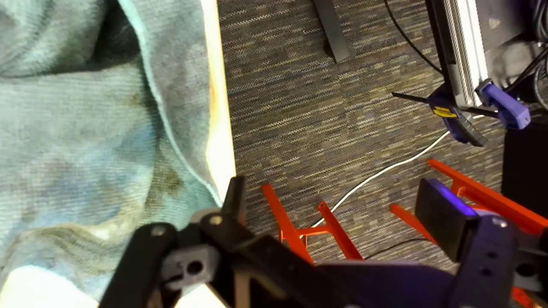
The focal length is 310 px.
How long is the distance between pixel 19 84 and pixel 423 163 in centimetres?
164.8

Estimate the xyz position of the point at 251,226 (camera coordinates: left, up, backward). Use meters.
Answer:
(0.101, -0.330, -1.417)

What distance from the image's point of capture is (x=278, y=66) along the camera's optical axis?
1222mm

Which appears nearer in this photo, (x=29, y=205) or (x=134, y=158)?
(x=29, y=205)

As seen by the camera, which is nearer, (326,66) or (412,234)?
(326,66)

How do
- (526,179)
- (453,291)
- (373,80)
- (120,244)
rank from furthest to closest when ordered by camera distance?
1. (526,179)
2. (373,80)
3. (120,244)
4. (453,291)

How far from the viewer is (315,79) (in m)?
1.275

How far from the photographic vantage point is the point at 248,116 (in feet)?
4.109

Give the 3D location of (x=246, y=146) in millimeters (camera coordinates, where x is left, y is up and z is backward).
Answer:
(115, 29, -1290)

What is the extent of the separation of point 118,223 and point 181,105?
7.1cm

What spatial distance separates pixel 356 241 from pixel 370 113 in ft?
2.143

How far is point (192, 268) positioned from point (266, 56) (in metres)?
1.162

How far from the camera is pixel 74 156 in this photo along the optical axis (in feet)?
0.466

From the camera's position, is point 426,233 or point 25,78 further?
point 426,233

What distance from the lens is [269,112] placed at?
127.0cm

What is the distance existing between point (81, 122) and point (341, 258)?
1617 mm

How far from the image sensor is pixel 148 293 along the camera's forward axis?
7.9cm

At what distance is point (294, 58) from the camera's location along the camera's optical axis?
48.31 inches

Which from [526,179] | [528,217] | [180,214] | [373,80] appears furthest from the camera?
[526,179]

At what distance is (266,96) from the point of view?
1246mm

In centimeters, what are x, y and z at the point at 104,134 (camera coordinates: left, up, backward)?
(7.7, 0.9, -14.3)

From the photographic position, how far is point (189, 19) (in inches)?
6.34

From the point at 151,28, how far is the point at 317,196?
1362 mm
